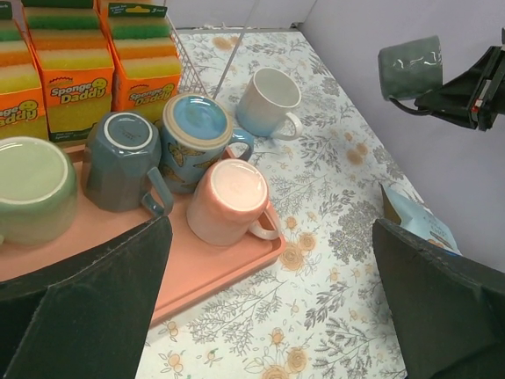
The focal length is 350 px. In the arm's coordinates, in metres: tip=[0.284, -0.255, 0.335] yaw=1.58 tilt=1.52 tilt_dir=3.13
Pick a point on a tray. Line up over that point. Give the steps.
Tray: at (202, 269)
Where the gripper would land: (143, 352)
Offset right in the picture: about 0.047 m
Offset up in the picture: about 0.097 m
Picture right, in the arm's axes = (cos(yaw), sin(yaw)) = (cos(1.58), sin(1.58)) = (-0.009, 1.000)
Picture up, in the arm's axes = (-sin(yaw), cos(yaw)) = (-1.000, -0.009)
Move = offset right * picture right + offset up * picture up = 0.047 * (-0.009, 1.000) + 0.097 * (-1.000, -0.009) = (-0.097, 0.046) m
Goal = tip + move = (0.284, -0.255) + (-0.097, 0.046) = (0.187, -0.209) m
Length of the move = sqrt((-0.097)^2 + 0.046^2) = 0.107 m
Already lined up (within 0.02 m)? 0.107 >= 0.02, so no
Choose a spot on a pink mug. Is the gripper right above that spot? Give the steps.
Pink mug: at (231, 196)
Where the gripper would land: (143, 352)
Offset right in the picture: about 0.045 m
Offset up in the picture: about 0.152 m
Picture right, in the arm's axes = (cos(yaw), sin(yaw)) = (cos(1.58), sin(1.58)) = (-0.009, 1.000)
Picture up, in the arm's axes = (-sin(yaw), cos(yaw)) = (-1.000, -0.009)
Move = offset right * picture right + offset up * picture up = 0.045 * (-0.009, 1.000) + 0.152 * (-1.000, -0.009) = (-0.152, 0.044) m
Goal = tip + move = (0.284, -0.255) + (-0.152, 0.044) = (0.132, -0.211) m
Length of the move = sqrt((-0.152)^2 + 0.044^2) = 0.158 m
Lined up (within 0.02 m)? 0.158 >= 0.02, so no
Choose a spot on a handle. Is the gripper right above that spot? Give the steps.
Handle: at (149, 202)
Where the gripper would land: (143, 352)
Offset right in the picture: about -0.037 m
Offset up in the picture: about 0.154 m
Picture right, in the arm's axes = (cos(yaw), sin(yaw)) = (cos(1.58), sin(1.58)) = (-0.009, 1.000)
Picture up, in the arm's axes = (-sin(yaw), cos(yaw)) = (-1.000, -0.009)
Move = offset right * picture right + offset up * picture up = -0.037 * (-0.009, 1.000) + 0.154 * (-1.000, -0.009) = (-0.154, -0.038) m
Goal = tip + move = (0.284, -0.255) + (-0.154, -0.038) = (0.130, -0.293) m
Length of the move = sqrt((-0.154)^2 + (-0.038)^2) = 0.159 m
Lined up (within 0.02 m)? 0.159 >= 0.02, so no
